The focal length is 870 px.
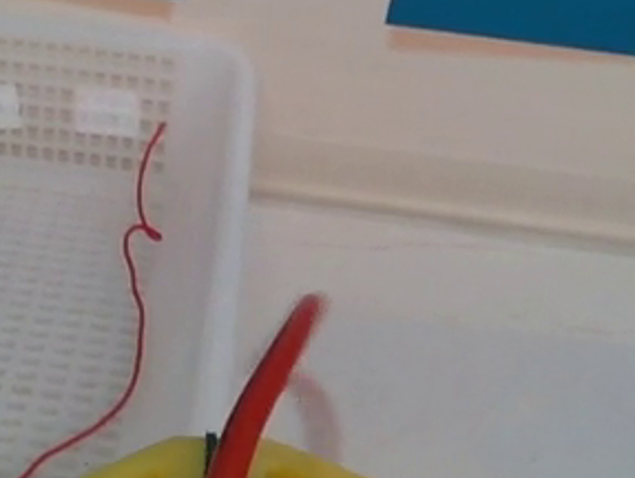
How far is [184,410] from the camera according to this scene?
0.347 metres

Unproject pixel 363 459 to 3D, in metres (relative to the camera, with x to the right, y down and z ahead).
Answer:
(0.022, 0.109, 0.450)

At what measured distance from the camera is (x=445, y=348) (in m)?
0.513

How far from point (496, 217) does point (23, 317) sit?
324mm

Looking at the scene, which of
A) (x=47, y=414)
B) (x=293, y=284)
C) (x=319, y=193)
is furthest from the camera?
(x=319, y=193)

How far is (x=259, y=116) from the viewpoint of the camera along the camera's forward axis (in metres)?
0.564

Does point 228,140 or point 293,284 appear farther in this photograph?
point 293,284

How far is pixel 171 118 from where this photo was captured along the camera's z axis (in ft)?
1.752

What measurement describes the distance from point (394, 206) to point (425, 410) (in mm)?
171

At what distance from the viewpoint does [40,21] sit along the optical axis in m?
0.505

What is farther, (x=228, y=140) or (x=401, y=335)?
(x=401, y=335)

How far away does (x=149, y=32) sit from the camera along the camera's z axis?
513 millimetres

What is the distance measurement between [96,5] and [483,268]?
0.291 meters

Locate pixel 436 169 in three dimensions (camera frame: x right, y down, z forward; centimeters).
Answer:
(7.8, -4.7, 59.3)

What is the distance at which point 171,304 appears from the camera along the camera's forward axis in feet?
1.577

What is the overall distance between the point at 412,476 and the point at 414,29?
0.828 feet

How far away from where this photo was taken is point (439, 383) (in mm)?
494
